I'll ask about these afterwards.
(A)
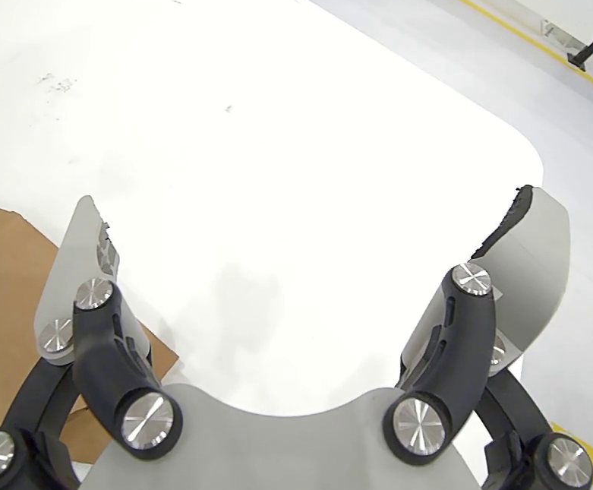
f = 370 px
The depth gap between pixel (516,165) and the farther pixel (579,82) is 69 in.
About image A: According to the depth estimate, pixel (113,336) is 3 in from the camera.
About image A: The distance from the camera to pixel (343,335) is 10 in.
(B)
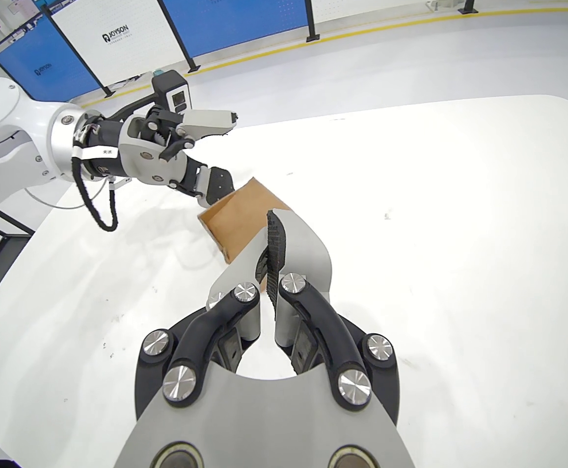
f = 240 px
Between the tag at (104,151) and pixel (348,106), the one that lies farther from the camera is pixel (348,106).
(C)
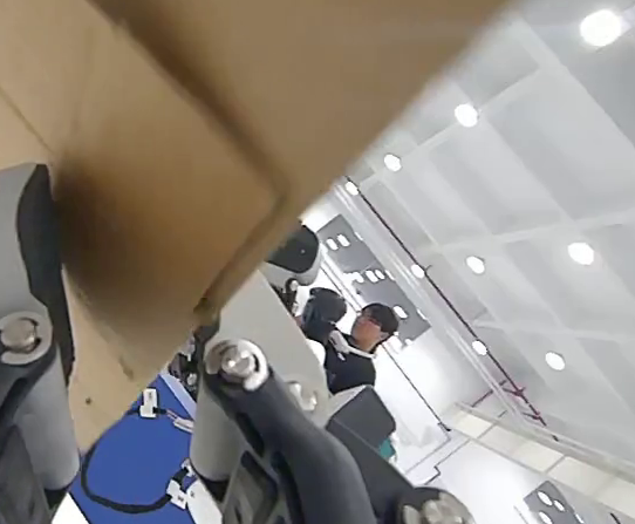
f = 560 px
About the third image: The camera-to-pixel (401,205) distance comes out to 255 in.
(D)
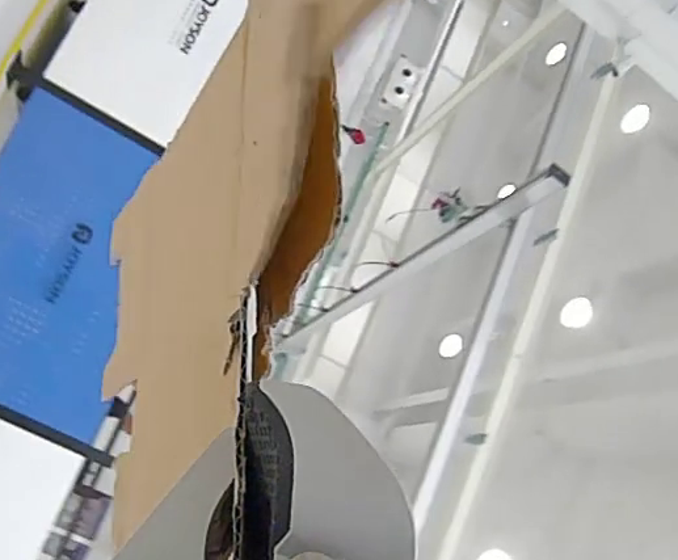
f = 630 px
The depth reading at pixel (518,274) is 200 in.
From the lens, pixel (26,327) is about 101 in away.
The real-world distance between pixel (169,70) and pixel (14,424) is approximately 70 in.
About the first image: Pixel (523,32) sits 87 in from the camera.
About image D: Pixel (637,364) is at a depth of 161 in.
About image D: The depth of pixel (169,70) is 122 in.
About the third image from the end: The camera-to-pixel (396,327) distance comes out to 9 in.
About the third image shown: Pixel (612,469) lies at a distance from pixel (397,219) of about 125 in.
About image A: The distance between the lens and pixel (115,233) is 9 in.
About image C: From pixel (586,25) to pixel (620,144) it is 30 in.
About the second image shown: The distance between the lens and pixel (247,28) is 89 in.
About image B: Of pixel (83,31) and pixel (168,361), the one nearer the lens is pixel (168,361).
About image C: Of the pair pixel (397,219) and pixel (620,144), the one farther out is pixel (397,219).
